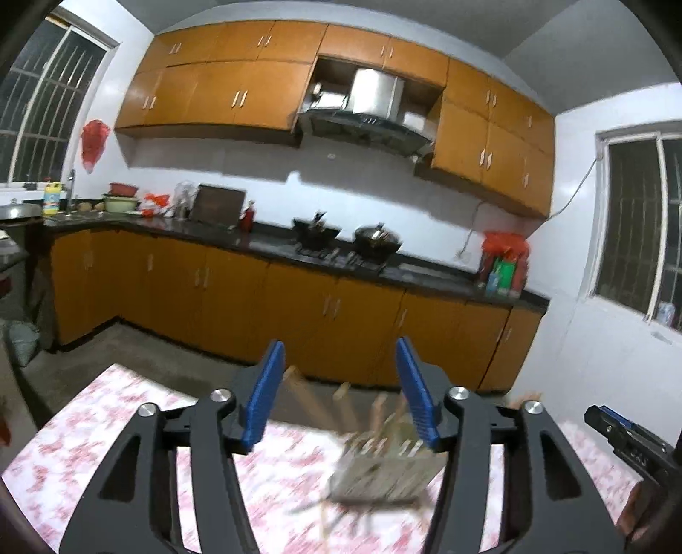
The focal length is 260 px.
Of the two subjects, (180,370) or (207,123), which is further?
(207,123)

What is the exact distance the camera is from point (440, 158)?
1489 mm

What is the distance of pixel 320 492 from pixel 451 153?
5.927 feet

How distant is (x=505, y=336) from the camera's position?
1.531 metres

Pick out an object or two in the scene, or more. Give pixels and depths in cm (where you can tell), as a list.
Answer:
- barred window [43,107]
- stove [361,264]: 153.8 cm
- floral tablecloth [94,443]
- perforated utensil holder [386,473]: 24.5 cm

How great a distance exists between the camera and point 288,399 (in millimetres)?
1346

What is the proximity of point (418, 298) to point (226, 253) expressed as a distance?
1.102 meters

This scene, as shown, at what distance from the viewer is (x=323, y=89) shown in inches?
65.84

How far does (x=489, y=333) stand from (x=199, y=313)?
185.4 cm

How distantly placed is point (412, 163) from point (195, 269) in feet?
5.559

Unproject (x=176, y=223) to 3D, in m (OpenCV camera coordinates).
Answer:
(-1.122, -0.361, 1.523)

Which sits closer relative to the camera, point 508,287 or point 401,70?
point 401,70

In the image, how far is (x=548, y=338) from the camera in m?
1.419

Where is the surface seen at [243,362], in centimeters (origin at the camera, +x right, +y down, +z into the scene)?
(-61.4, 54.1, 152.2)

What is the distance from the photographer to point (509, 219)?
6.403ft

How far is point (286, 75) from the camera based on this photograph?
132.1 cm

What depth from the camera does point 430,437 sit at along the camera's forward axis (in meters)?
0.068

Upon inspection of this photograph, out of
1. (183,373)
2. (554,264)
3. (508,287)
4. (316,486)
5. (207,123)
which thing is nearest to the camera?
(316,486)
